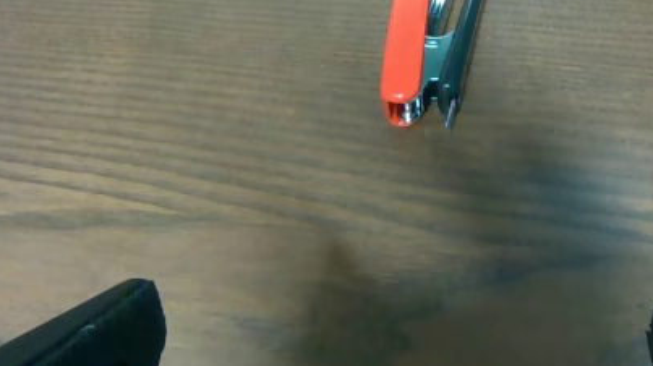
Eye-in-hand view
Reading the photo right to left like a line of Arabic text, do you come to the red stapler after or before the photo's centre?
Before

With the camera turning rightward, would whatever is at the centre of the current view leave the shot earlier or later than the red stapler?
Earlier

